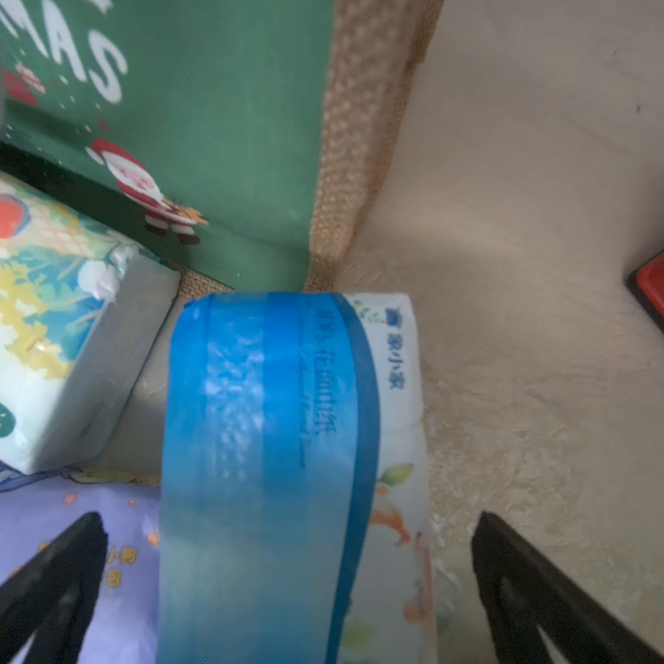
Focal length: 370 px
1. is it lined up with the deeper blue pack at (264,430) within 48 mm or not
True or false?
True
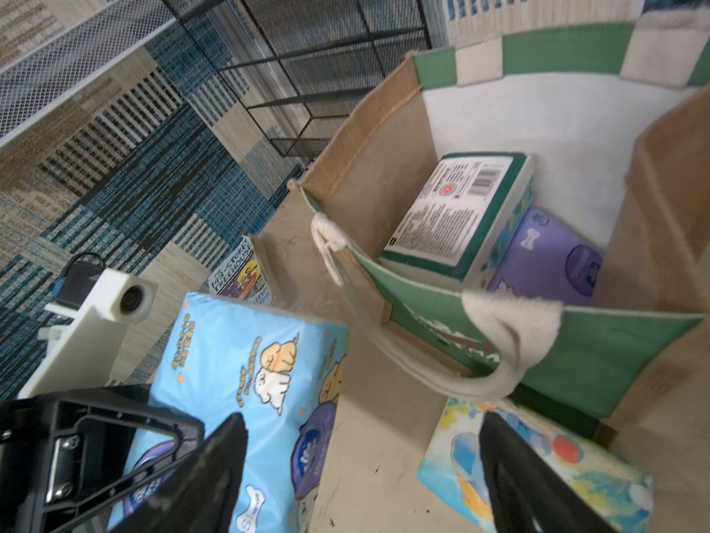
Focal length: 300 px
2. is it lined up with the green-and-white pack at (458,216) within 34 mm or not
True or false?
False
